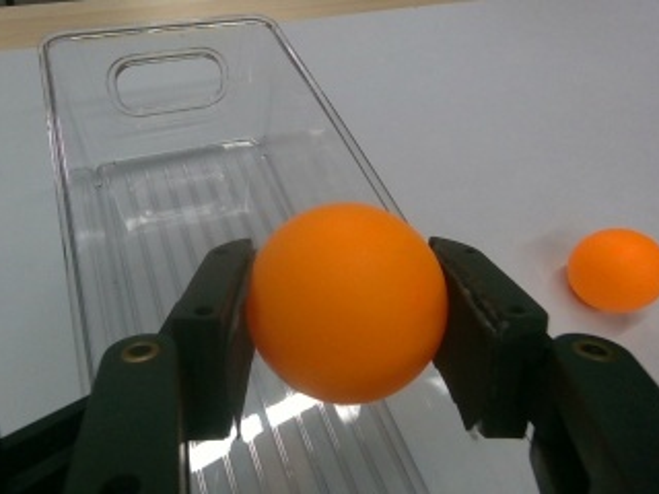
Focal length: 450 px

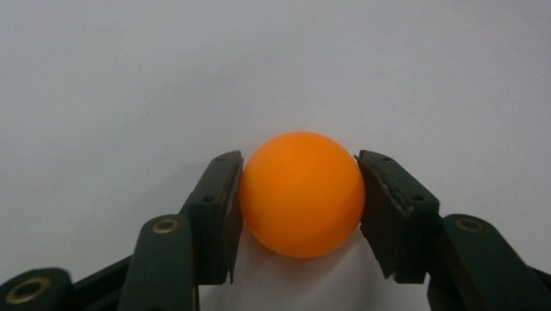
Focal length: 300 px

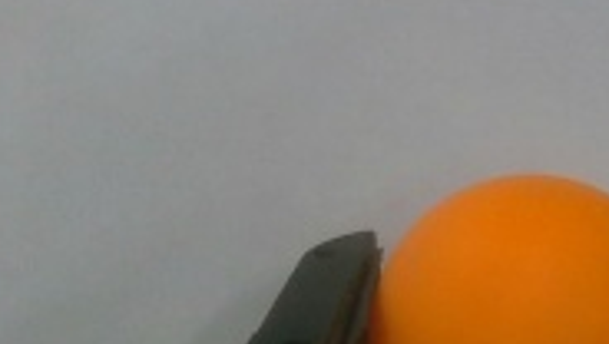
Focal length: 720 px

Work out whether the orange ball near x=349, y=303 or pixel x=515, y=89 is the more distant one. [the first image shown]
pixel x=515, y=89

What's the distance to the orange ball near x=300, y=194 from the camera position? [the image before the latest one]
2.9 in

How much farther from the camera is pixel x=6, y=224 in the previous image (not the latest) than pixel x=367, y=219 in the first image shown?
1.0 in

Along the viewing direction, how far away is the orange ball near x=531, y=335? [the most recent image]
2.6 in

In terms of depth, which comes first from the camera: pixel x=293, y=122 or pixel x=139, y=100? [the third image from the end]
pixel x=139, y=100

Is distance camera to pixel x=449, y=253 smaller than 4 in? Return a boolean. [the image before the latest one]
true

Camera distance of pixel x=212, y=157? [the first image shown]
9.7 in

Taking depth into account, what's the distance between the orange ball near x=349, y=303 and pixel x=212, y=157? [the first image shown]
7.8 in

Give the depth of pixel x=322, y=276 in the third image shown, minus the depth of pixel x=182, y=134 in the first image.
-5.9 in

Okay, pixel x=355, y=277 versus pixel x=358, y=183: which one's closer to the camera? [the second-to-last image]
pixel x=358, y=183

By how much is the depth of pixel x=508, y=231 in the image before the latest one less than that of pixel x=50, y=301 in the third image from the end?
2.7 in

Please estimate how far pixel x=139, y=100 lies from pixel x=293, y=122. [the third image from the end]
3.2 in

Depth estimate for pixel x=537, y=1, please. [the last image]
6.0 in

